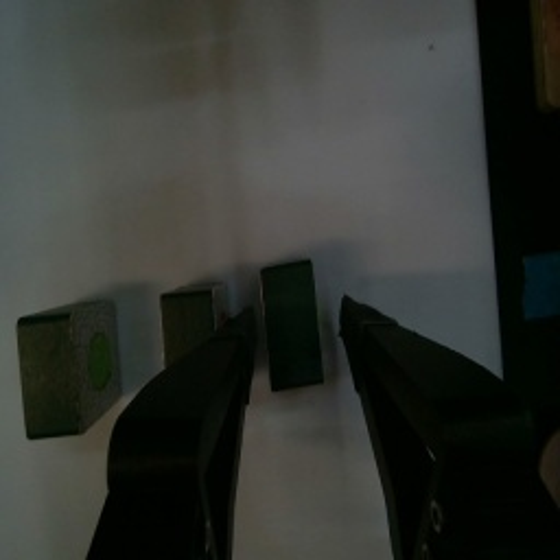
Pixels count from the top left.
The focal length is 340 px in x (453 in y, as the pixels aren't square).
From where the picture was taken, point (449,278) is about 16.3cm away.
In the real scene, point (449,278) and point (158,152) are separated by 14.5cm, point to point.
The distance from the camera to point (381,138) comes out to 15.9cm.
